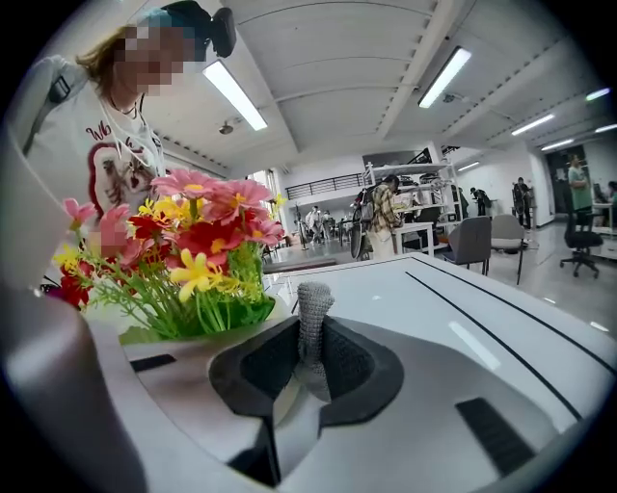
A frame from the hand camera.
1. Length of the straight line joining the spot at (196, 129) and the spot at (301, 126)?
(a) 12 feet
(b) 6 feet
b
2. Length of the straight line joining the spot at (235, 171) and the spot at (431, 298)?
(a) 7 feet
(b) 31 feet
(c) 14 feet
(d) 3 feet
c
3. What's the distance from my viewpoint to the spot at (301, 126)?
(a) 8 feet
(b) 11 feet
a
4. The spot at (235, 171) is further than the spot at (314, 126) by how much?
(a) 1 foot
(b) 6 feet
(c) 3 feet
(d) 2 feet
c
